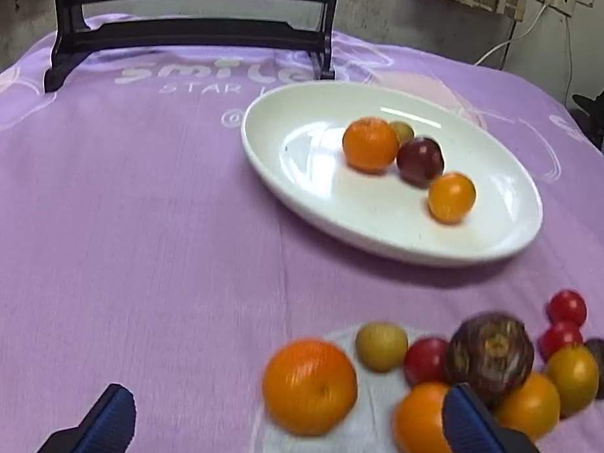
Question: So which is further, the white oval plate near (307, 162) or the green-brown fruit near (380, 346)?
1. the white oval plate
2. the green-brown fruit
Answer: 1.

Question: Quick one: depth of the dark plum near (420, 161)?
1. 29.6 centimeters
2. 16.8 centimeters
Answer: 1.

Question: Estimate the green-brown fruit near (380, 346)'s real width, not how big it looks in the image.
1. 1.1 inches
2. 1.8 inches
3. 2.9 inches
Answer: 1.

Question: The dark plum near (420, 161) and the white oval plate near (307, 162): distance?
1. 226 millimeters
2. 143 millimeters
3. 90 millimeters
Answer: 3.

